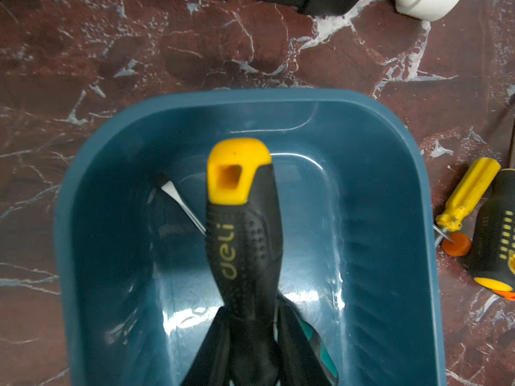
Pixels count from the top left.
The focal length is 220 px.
Depth-wise, along the approach, the screwdriver at (463, 200) lies in front of the fingers by 9.8 centimetres.
The left/right gap between the gripper fingers and the screwdriver at (463, 200) measures 17.8 centimetres to the right.
